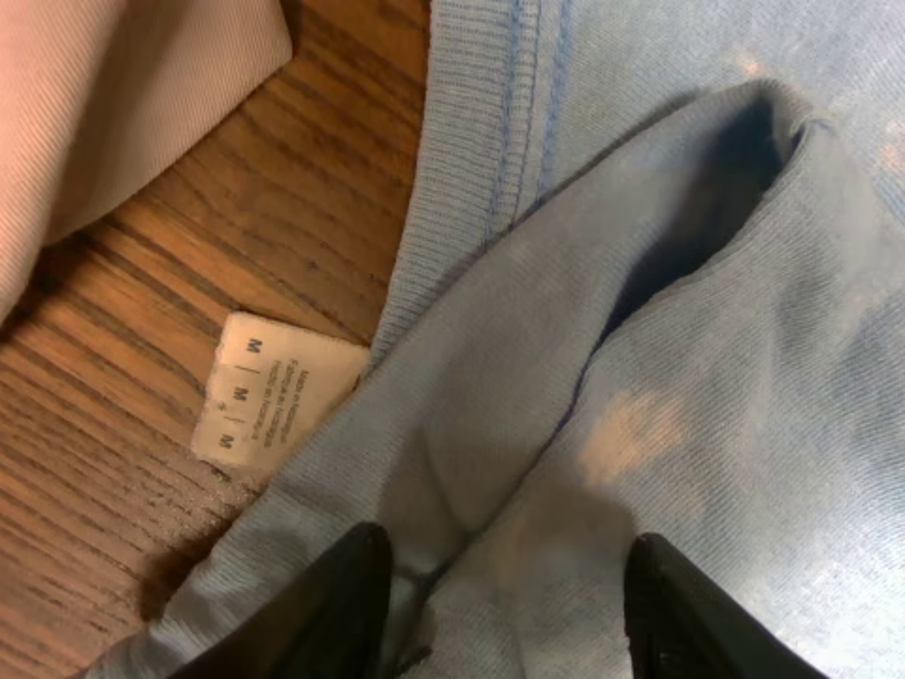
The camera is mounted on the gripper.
<question>How far off are the gripper fingertips from the cream garment @ (68, 93)? I need it in mm.</question>
<answer>Estimated at 85 mm.</answer>
